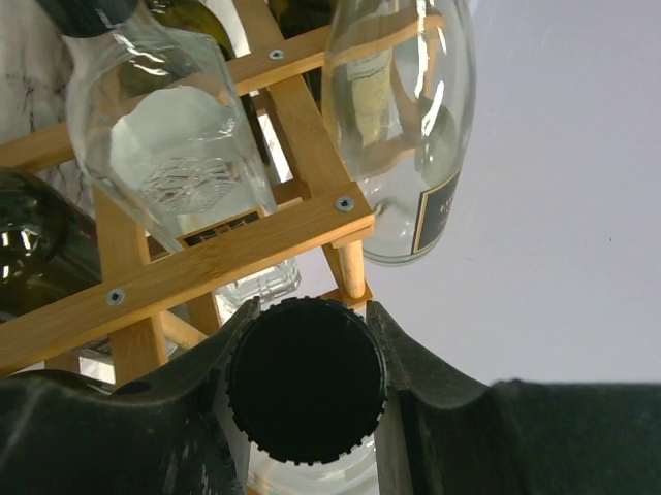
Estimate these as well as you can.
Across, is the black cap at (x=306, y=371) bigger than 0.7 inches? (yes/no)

yes

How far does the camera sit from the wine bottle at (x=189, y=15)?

9.2 inches

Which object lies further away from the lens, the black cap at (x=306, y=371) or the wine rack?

the wine rack

